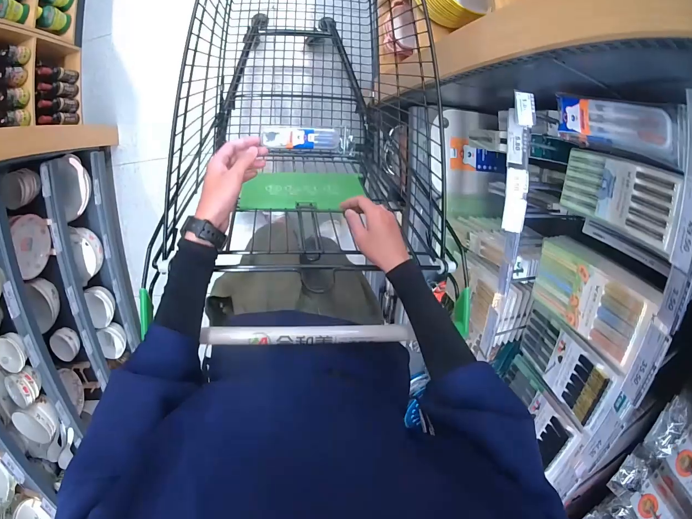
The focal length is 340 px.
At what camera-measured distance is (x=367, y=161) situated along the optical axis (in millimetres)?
961

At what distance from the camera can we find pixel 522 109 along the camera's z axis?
0.483m

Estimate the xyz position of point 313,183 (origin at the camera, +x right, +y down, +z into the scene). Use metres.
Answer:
(-0.069, -0.167, 0.733)

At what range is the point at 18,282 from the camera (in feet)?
1.995

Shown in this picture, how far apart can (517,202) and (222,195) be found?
48.4 centimetres

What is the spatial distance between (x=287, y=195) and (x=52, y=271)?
0.924m

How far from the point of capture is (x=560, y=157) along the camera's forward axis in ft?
1.909

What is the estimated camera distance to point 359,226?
19.55 inches

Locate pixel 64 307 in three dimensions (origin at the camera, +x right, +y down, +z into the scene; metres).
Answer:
(-0.997, 0.151, 0.896)

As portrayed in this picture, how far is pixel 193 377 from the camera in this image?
1.195 feet

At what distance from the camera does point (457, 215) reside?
39.53 inches

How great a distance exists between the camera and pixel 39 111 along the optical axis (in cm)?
77.0

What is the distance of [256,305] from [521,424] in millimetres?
498

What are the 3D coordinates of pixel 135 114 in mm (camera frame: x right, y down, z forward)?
(-817, -610, 1086)

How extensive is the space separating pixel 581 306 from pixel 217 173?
579 mm

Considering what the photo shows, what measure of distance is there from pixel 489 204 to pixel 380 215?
0.711m

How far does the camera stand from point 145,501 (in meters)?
0.160

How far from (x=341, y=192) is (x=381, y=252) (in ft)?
0.962
